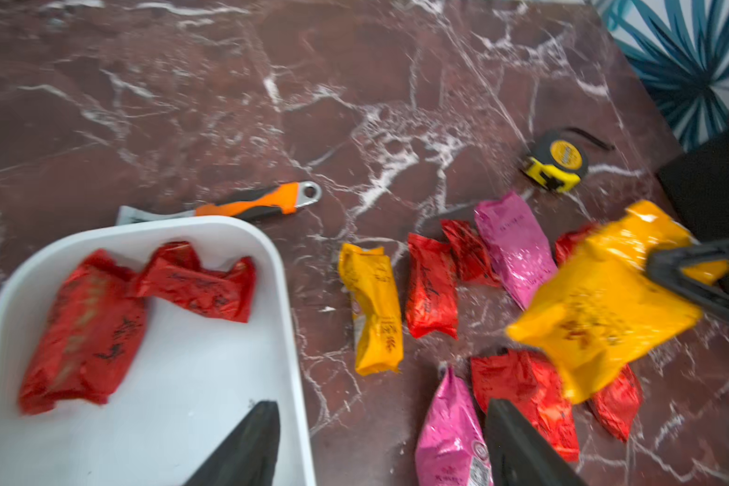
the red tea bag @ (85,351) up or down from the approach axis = down
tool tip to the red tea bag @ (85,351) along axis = 9 cm
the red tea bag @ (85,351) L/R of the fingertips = left
